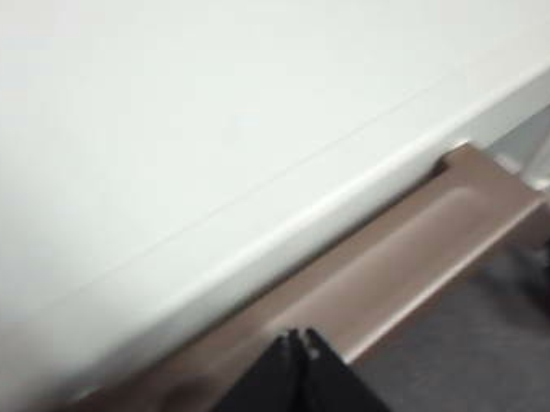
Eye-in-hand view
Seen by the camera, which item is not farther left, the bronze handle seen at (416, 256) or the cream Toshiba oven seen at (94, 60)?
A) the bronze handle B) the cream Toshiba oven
A
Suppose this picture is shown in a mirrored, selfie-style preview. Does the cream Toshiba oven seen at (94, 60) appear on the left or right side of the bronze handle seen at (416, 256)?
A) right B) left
A
